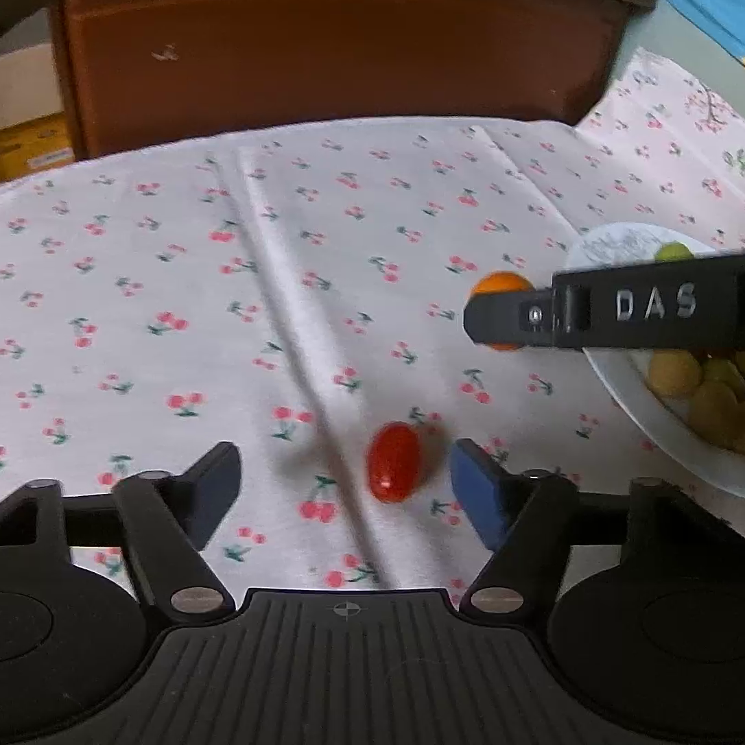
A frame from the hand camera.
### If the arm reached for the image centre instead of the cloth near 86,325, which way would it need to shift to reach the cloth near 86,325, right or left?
Left

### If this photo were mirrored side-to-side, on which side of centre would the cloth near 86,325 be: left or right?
Right

